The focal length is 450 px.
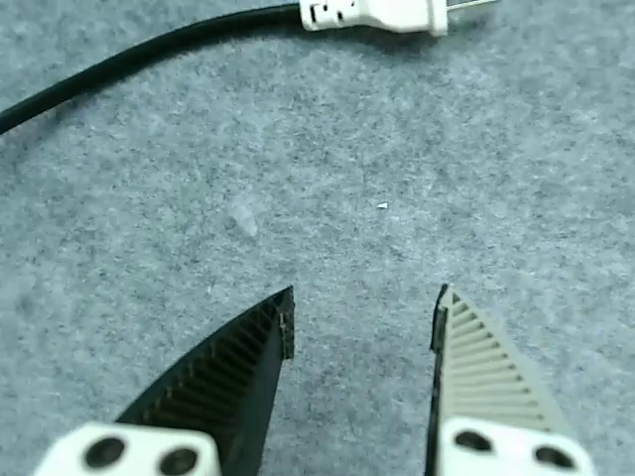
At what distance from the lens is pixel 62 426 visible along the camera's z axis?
0.608 ft

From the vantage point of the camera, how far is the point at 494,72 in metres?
0.129

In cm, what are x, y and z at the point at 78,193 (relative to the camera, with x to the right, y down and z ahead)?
(-8.0, -1.5, 15.0)

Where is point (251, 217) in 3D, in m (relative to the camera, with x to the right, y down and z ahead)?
(-0.022, -0.007, 0.149)

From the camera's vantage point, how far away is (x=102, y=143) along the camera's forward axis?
5.67 inches

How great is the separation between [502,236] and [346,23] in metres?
0.081

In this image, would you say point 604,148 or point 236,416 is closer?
point 236,416

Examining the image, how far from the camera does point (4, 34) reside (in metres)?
0.135

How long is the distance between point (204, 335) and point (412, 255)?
0.267 feet

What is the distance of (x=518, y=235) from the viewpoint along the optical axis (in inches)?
5.67

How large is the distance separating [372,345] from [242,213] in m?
0.066

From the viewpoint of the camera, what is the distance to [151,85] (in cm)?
13.7

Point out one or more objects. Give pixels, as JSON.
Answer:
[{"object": "plug", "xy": [377, 14]}]

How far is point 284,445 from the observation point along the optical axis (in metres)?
0.180

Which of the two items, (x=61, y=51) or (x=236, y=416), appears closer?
(x=236, y=416)

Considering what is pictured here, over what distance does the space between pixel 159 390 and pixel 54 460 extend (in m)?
0.022

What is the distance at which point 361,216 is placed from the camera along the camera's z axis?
0.146 metres

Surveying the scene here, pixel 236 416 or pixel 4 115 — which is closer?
pixel 236 416
